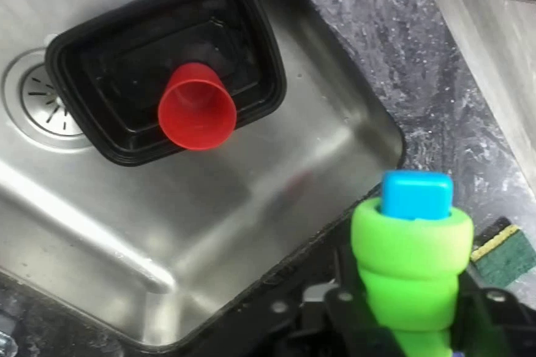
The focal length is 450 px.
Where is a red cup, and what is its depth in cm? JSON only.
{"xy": [198, 114], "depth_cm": 49.6}
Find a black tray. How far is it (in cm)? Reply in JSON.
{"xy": [113, 59], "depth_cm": 48.3}
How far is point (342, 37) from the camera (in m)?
0.39
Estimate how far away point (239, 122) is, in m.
0.51
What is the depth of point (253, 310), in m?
0.12
